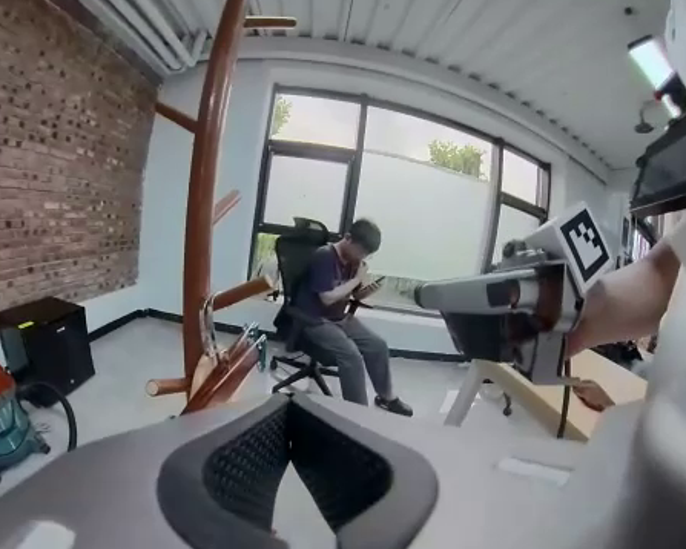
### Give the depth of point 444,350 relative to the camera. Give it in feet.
From where the picture was taken, point 444,350 is about 7.9 feet away.

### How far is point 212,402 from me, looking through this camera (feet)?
Point 212,402 is at a depth of 0.7 feet.

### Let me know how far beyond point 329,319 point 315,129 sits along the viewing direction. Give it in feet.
From the viewpoint, point 315,129 is farther than point 329,319 by approximately 2.4 feet.

